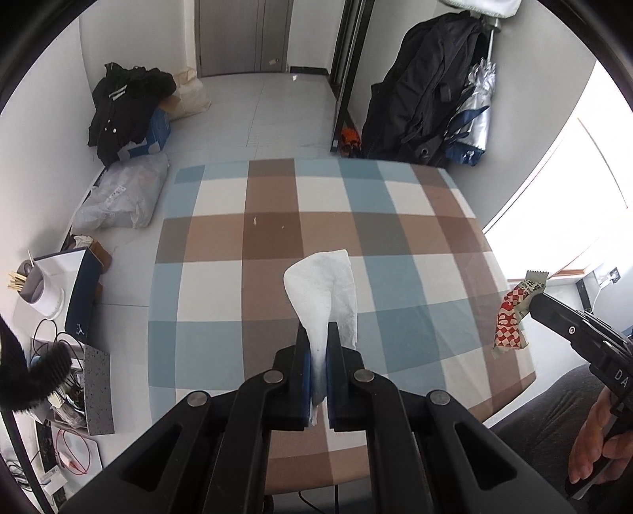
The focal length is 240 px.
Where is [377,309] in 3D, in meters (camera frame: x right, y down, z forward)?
(0.061, 0.040, 0.236)

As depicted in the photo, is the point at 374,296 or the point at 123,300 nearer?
the point at 374,296

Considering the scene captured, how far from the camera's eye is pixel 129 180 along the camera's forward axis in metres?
0.672

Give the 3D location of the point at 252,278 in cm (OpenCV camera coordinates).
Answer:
(-6.1, 0.9, 23.3)

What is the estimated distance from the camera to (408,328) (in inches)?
9.02

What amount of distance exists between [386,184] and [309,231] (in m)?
0.148

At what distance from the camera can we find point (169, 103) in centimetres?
82.5

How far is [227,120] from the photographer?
1.140 metres

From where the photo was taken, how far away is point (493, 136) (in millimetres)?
315

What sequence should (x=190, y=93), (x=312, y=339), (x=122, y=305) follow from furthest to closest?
(x=190, y=93)
(x=122, y=305)
(x=312, y=339)

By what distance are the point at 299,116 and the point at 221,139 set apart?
1.618 ft

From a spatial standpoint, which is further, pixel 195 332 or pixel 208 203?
pixel 208 203

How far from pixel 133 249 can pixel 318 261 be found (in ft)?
2.770

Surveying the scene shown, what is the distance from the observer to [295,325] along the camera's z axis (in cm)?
21.7

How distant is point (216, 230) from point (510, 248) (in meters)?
0.638

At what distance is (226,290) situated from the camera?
0.222 meters

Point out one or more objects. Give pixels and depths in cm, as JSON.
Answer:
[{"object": "crumpled white tissue", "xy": [325, 291], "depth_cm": 11.4}, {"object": "checked tablecloth", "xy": [277, 237], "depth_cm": 25.9}]

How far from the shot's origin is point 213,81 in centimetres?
150.6
